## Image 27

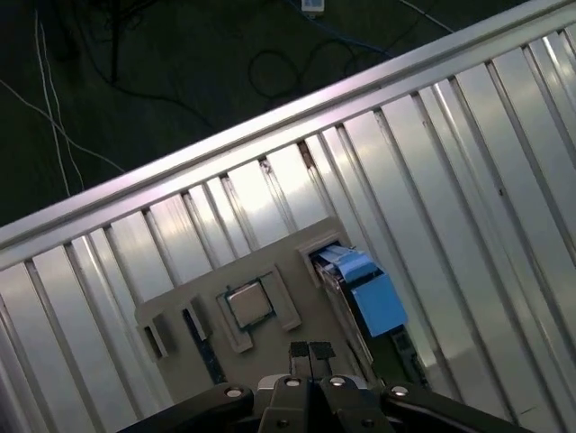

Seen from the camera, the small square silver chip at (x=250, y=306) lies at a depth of 31.7 centimetres.
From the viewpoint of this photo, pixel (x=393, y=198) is 34.1 centimetres away.
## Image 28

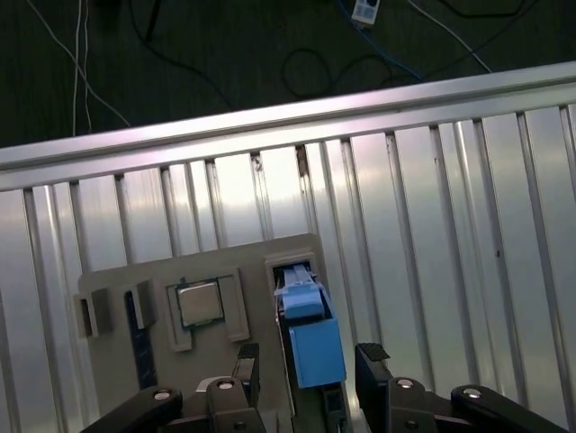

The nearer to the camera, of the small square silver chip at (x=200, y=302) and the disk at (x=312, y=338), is the disk.
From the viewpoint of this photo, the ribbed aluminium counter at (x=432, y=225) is 31.4 centimetres away.
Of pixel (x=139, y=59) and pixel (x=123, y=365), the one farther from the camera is pixel (x=139, y=59).
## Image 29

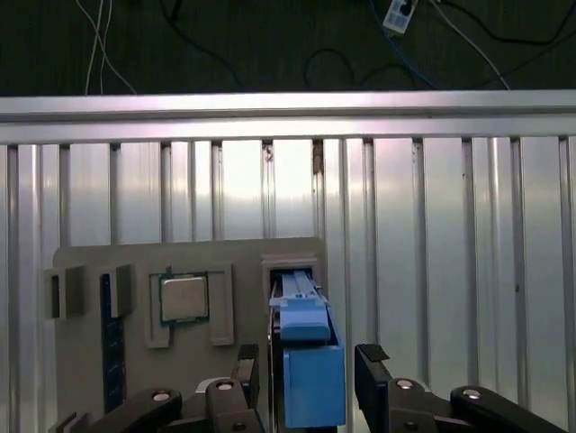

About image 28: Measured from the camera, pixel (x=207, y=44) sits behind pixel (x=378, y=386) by 103.9 centimetres.
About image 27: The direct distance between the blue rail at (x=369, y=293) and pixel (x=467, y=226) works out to 21.3 centimetres.
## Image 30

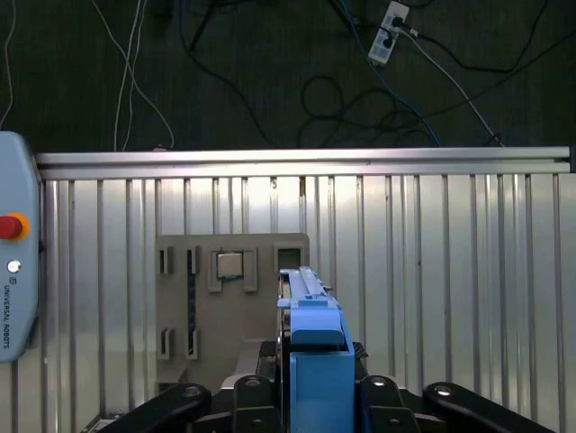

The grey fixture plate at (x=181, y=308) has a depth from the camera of 48.1 centimetres.
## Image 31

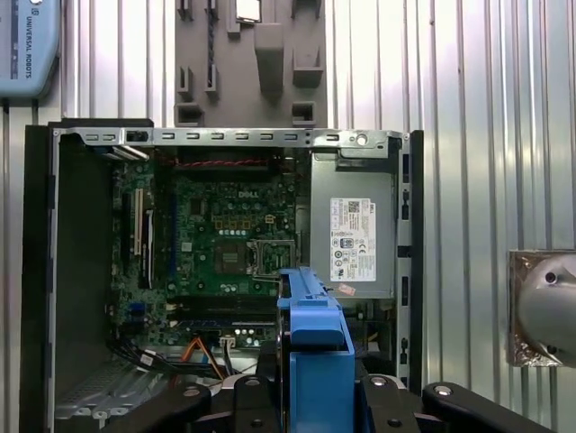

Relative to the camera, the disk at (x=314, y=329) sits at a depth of 12.2 centimetres.
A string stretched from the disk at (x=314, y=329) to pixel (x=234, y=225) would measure 35.8 centimetres.
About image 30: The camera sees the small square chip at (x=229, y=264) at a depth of 47.5 centimetres.
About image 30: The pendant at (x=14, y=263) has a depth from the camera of 45.2 centimetres.
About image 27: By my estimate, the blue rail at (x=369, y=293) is 17.8 centimetres from the camera.
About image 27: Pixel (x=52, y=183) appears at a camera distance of 117.3 centimetres.
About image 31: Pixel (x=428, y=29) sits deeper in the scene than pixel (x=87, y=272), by 11.4 centimetres.
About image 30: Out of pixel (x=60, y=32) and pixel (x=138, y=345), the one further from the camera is pixel (x=60, y=32).
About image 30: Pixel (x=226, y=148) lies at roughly 134.1 centimetres from the camera.
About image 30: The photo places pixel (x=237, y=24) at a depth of 134.1 centimetres.
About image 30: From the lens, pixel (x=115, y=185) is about 49.2 centimetres away.
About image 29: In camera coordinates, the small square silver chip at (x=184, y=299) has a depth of 26.0 centimetres.
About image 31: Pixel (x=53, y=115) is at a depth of 49.3 centimetres.
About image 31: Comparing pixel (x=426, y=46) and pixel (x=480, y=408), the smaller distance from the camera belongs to pixel (x=480, y=408).
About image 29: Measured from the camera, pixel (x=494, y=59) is 115.1 centimetres away.
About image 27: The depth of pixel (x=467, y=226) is 34.1 centimetres.
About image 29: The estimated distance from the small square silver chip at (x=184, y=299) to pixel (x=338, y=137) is 17.0 centimetres.
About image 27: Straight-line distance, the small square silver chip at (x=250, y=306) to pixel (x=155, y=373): 11.4 centimetres.
